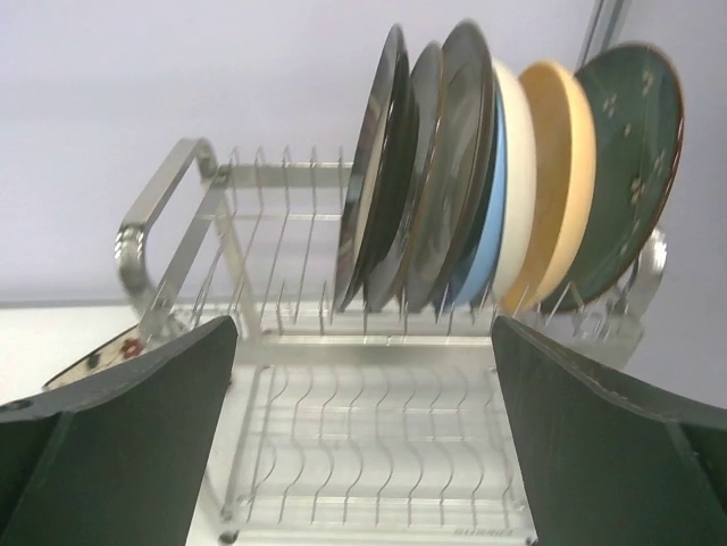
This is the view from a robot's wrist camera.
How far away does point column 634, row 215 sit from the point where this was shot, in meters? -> 0.301 meters
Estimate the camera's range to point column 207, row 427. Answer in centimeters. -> 12.5 centimeters
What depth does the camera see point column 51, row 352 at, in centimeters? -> 77.0 centimeters
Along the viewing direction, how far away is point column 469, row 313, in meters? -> 0.345 meters
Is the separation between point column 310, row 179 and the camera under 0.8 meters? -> yes
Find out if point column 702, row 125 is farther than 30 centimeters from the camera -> yes
